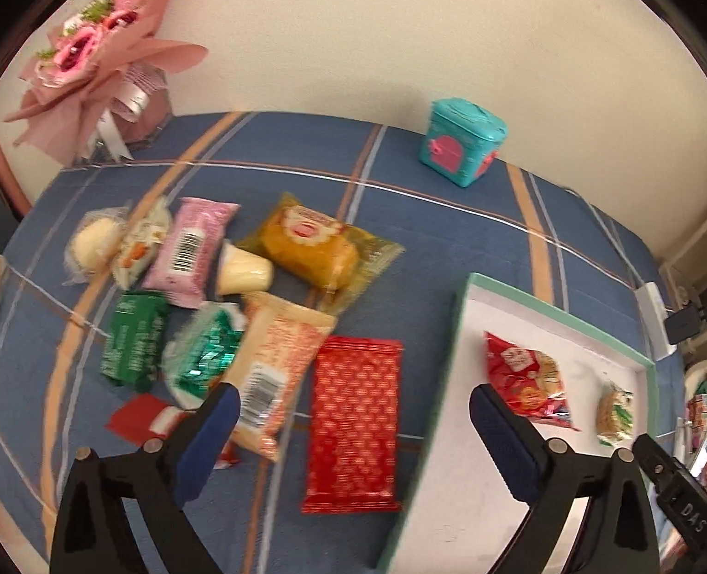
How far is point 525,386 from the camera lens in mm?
148

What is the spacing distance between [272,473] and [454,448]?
0.12 m

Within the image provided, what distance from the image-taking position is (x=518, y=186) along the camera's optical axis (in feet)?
1.08

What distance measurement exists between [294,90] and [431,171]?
0.24m

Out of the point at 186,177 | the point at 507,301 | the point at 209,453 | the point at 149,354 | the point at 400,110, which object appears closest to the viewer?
the point at 209,453

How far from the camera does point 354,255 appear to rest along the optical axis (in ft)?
0.64

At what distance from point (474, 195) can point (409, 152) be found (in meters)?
0.10

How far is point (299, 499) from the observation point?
141 mm

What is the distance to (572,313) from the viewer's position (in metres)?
0.23

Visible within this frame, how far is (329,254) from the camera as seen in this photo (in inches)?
7.38

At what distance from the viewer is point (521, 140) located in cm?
32.8

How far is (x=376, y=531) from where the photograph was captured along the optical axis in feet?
0.43

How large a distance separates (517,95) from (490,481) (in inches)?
17.52

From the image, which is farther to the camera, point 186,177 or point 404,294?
point 186,177

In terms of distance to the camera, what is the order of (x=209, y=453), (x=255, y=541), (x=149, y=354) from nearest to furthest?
(x=209, y=453), (x=255, y=541), (x=149, y=354)

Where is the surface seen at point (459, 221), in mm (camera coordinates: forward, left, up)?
(271, -108, 68)

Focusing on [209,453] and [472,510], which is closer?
[209,453]

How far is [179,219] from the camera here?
0.20m

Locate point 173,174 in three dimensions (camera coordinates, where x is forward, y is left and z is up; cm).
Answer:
(28.0, 22.1, 14.4)

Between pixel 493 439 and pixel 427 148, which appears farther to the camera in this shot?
pixel 427 148

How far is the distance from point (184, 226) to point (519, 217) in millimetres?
348

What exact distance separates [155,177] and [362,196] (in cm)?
26.7

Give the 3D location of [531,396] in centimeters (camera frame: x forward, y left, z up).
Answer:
(14.0, -11.0, -6.5)
